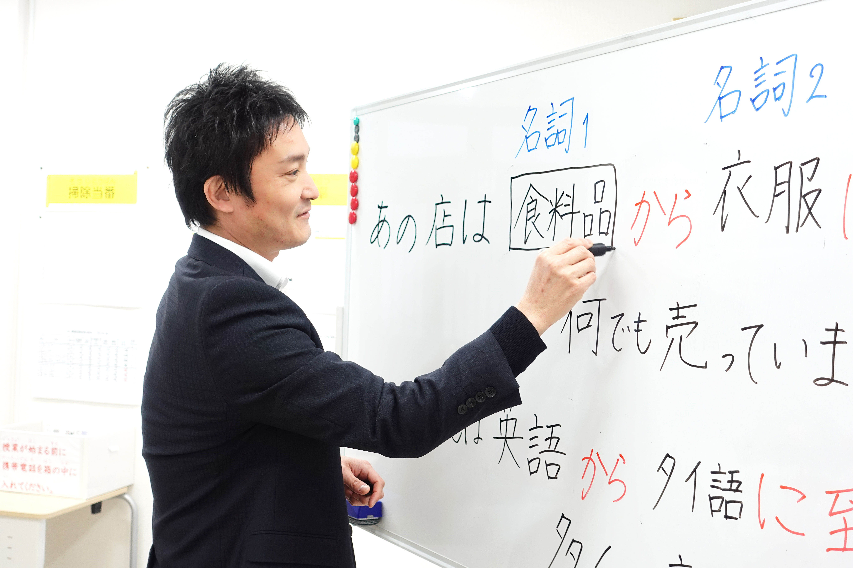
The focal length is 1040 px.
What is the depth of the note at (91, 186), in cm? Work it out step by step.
Endpoints: (46, 190), (136, 187)
Real span ≈ 29.1 cm
Apparent span = √((136 - 46)² + (190 - 187)²) = 90 px
Depth = focal length · real span / apparent span = 1040 · 29.1 / 90 = 336.3 cm
